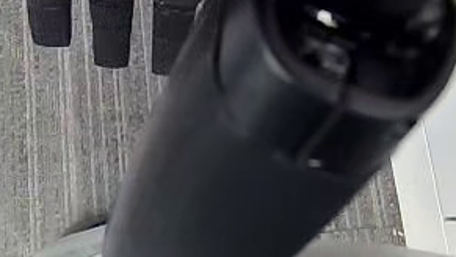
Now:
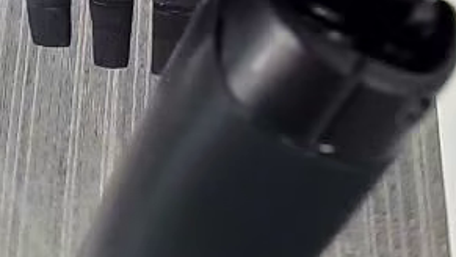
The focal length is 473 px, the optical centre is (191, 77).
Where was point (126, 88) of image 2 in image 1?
[78, 69]
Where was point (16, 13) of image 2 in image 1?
out of view
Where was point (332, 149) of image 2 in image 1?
on the gripper
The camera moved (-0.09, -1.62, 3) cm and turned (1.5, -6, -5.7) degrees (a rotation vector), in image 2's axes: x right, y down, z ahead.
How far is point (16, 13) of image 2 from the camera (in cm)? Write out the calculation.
Same point in image 1: out of view, so can't triangulate
Depth by eye ≈ 62.0 cm
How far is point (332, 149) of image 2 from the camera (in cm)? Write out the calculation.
Same point in image 1: it moves with the camera, so can't triangulate
Depth by eye ≈ 5.2 cm
